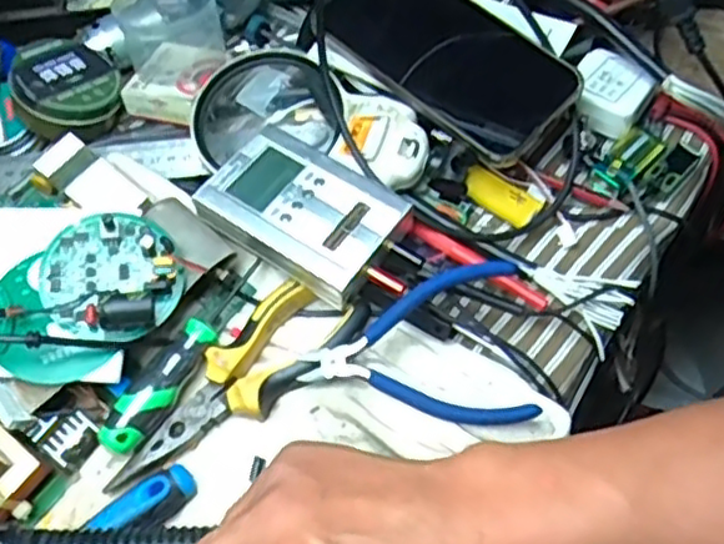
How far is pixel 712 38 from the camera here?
1.755ft

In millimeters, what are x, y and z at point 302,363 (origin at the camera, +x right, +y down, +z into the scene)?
(-31, 47, 397)

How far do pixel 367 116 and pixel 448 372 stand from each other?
0.521 ft

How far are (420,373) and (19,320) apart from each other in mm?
209

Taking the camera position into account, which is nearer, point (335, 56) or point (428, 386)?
point (428, 386)

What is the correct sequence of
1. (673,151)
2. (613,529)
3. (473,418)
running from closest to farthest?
(613,529), (473,418), (673,151)

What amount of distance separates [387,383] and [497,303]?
80 millimetres

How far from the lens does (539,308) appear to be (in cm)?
42.5

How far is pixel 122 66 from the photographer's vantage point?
51.1cm

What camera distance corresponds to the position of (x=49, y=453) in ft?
1.281

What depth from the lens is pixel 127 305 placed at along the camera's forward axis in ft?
1.247

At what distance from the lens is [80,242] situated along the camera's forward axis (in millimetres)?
405

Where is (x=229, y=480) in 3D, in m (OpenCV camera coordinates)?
(-0.069, 0.109, 0.401)

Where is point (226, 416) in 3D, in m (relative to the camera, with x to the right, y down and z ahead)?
(-0.071, 0.076, 0.407)

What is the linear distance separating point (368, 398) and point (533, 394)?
0.092 metres

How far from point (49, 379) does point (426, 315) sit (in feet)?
0.643

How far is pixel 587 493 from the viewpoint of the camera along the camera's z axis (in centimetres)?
31.0

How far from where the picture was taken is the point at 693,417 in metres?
0.326

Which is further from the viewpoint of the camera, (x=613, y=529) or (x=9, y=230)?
(x=9, y=230)

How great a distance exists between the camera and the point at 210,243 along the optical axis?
0.421 metres

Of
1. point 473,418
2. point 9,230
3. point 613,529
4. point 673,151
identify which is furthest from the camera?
point 673,151

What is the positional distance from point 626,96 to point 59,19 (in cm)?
39.1
